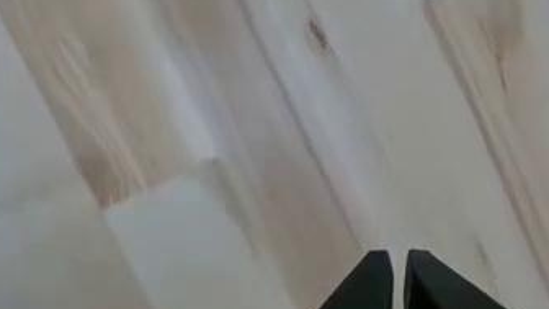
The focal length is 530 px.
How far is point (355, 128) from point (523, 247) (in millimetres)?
99

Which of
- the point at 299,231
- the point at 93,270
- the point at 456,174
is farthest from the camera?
the point at 456,174

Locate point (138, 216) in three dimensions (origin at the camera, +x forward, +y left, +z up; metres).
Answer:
(0.188, 0.046, -0.022)

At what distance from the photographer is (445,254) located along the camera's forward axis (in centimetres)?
21.8

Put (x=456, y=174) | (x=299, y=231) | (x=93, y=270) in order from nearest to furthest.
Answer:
(x=93, y=270)
(x=299, y=231)
(x=456, y=174)

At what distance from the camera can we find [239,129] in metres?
0.203

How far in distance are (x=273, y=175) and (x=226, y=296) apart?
0.048 metres

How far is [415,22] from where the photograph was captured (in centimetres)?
23.2

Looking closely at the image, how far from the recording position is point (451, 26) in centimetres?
23.7

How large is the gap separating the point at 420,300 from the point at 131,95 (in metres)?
0.141

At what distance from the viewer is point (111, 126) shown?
19.1cm

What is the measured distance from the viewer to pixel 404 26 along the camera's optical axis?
0.755 ft

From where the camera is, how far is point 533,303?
0.227 metres

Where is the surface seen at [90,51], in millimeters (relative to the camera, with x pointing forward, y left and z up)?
(193, 62, 35)

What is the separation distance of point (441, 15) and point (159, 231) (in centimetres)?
15.4

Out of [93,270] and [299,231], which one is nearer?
[93,270]

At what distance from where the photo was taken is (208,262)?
19.2cm

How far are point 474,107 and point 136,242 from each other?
0.155 meters

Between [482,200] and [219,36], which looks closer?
[219,36]

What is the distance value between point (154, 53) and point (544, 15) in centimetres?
19.0

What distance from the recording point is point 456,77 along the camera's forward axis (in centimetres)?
23.4

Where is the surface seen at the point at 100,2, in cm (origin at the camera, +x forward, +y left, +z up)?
(19.6, 5.9, 5.2)
